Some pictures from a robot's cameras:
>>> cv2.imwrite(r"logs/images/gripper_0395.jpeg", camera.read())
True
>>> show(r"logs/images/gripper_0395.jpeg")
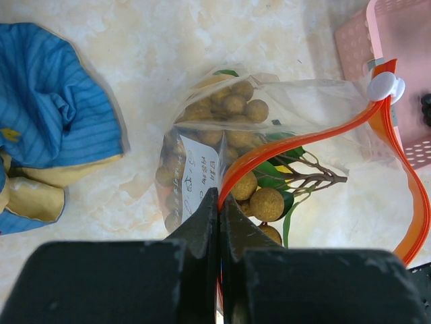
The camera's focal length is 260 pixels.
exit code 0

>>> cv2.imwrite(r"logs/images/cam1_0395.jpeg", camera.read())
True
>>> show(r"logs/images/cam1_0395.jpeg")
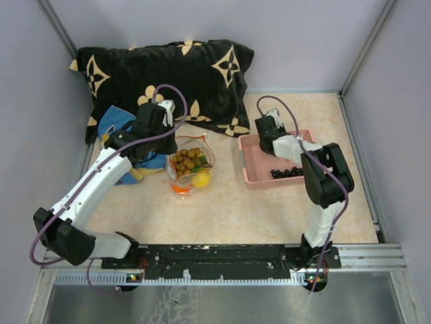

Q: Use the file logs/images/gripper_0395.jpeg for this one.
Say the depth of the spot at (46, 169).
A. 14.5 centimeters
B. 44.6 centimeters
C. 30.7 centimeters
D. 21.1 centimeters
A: C
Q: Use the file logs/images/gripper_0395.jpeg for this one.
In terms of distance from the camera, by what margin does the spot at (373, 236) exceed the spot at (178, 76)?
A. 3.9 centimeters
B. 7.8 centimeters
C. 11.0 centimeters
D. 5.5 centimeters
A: B
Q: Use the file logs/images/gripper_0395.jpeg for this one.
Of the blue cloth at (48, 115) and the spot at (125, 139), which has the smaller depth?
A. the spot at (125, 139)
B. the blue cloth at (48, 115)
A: B
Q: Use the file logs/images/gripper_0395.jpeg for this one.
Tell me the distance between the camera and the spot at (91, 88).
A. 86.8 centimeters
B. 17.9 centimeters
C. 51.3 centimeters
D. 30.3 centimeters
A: D
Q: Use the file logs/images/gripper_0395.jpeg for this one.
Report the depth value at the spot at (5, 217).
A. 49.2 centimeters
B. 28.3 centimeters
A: B
